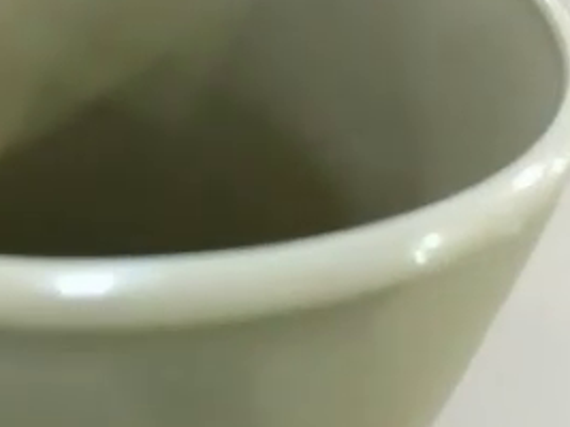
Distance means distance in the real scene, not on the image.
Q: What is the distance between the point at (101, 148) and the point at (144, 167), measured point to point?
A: Around 0.8 centimeters.
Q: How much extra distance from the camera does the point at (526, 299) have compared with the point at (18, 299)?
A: Around 22.7 centimeters.
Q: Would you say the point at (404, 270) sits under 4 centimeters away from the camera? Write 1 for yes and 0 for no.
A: 0
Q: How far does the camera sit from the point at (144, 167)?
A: Around 12.5 centimeters.
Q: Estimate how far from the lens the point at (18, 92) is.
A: Around 11.2 centimeters.
